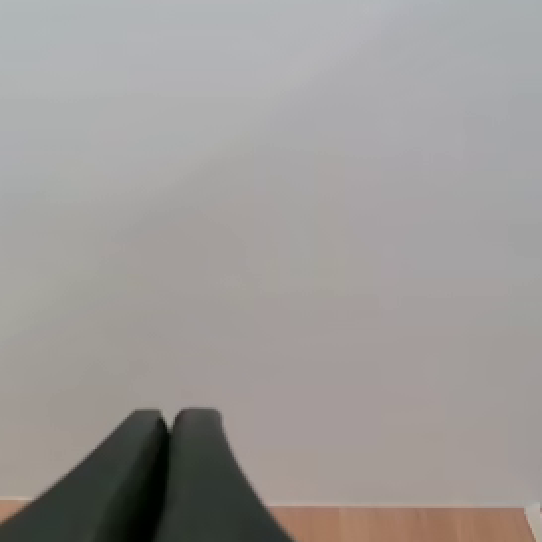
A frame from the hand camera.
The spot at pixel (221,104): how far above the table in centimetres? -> 30.8cm
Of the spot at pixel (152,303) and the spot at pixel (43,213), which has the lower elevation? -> The spot at pixel (152,303)
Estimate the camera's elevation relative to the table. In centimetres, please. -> 38.9cm
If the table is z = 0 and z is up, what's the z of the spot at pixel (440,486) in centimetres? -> 1.7cm
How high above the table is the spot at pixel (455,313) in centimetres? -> 16.1cm
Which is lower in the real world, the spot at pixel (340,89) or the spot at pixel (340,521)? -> The spot at pixel (340,521)
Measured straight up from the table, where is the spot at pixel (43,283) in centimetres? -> 18.6cm
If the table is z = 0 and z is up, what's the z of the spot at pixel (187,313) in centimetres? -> 16.2cm
